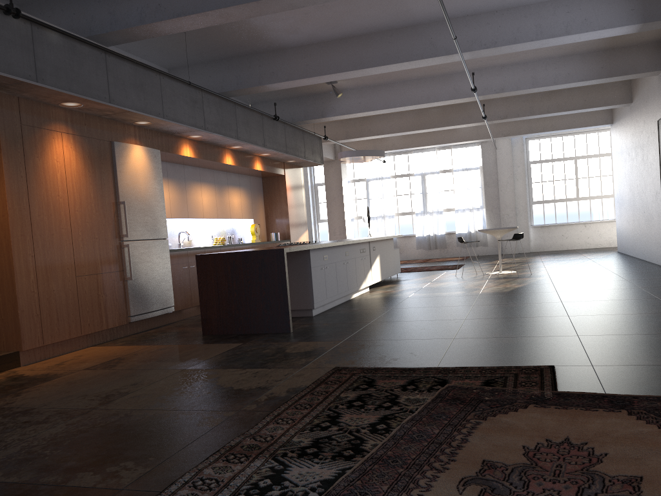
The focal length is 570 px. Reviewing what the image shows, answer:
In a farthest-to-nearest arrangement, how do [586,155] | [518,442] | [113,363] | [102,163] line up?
[586,155] → [102,163] → [113,363] → [518,442]

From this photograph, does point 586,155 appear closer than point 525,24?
No

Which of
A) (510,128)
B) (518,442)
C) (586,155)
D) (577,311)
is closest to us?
(518,442)

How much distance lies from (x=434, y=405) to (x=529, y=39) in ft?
20.2

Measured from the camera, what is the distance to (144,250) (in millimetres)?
7480

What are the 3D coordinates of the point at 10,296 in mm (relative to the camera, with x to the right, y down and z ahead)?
(-3410, 353, 5664)

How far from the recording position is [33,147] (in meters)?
5.95

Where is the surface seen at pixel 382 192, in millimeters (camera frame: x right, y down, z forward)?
(969, -2381, 20102)

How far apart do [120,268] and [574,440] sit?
600 cm

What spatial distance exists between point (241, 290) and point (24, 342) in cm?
224

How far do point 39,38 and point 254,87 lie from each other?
3.80m

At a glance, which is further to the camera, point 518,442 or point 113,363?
point 113,363

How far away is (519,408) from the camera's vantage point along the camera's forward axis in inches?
125

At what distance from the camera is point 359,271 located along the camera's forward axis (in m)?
9.78

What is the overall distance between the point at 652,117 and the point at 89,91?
9.81m

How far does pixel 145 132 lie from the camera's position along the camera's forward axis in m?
7.77

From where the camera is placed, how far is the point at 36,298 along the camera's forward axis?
5870 mm

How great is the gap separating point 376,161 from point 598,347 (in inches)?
635

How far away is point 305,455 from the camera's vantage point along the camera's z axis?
2.74m

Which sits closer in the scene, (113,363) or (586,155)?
(113,363)

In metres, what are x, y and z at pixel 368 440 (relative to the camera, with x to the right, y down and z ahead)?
(0.07, 0.91, 2.88)

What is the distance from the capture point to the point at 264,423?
328 centimetres

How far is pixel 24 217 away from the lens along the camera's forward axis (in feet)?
19.0
